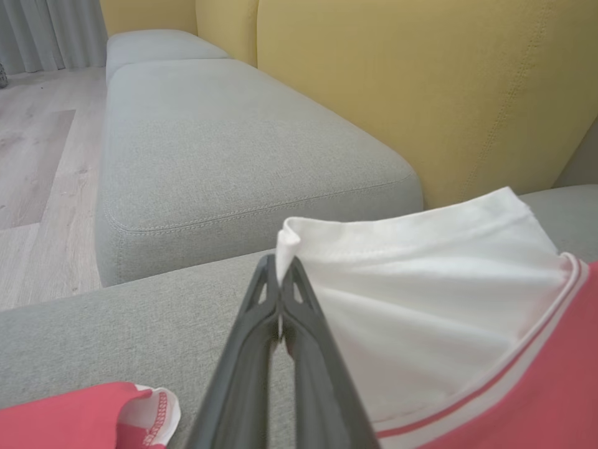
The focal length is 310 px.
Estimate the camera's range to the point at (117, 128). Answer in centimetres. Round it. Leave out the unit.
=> 63
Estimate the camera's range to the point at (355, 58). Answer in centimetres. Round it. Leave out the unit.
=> 75
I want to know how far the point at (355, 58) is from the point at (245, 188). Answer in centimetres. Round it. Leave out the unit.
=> 50
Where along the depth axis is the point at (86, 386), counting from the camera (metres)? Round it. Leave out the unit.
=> 0.18
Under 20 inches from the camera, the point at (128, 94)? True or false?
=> false
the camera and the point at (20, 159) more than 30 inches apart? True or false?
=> true
